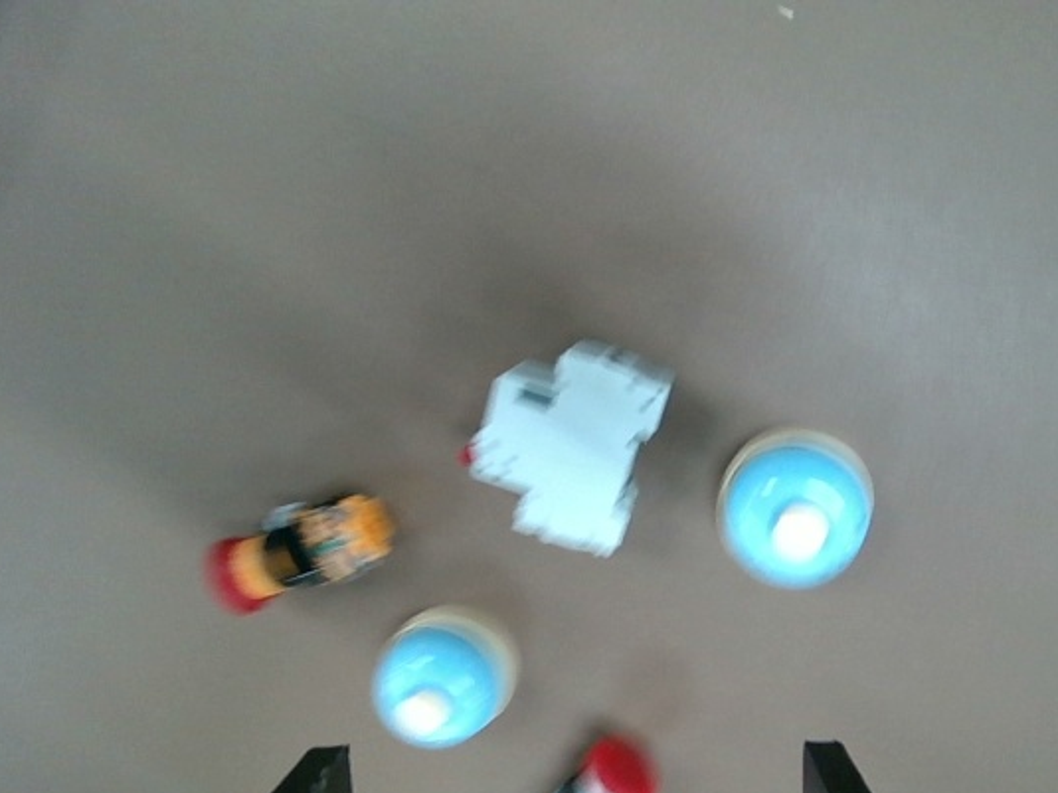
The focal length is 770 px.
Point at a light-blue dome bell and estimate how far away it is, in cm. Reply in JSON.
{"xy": [795, 489], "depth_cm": 29.9}
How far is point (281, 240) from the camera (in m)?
0.332
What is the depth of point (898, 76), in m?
0.282
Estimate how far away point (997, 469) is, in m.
0.321
